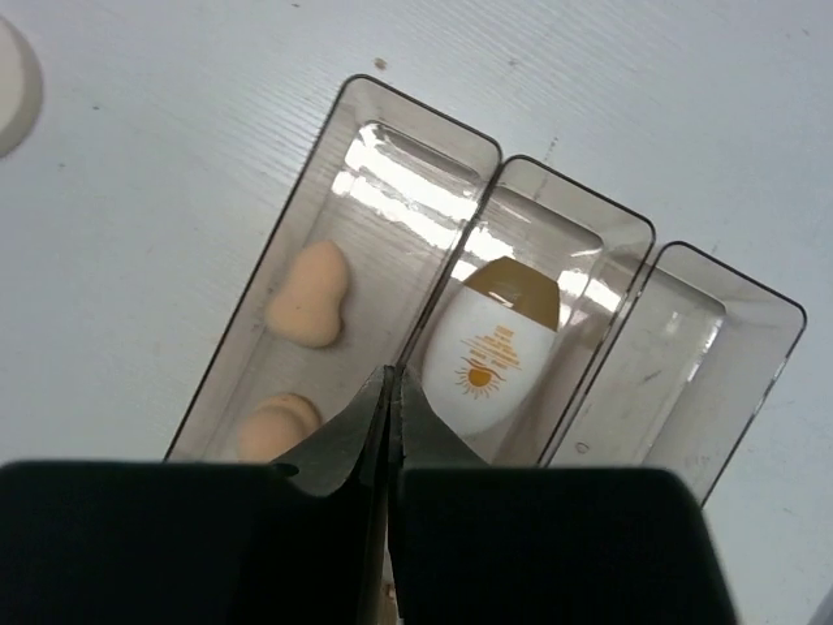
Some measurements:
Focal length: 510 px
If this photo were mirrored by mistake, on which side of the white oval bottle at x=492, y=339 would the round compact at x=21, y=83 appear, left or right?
right

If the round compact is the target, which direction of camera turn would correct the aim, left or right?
left

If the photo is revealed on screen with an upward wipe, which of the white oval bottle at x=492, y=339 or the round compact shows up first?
the white oval bottle

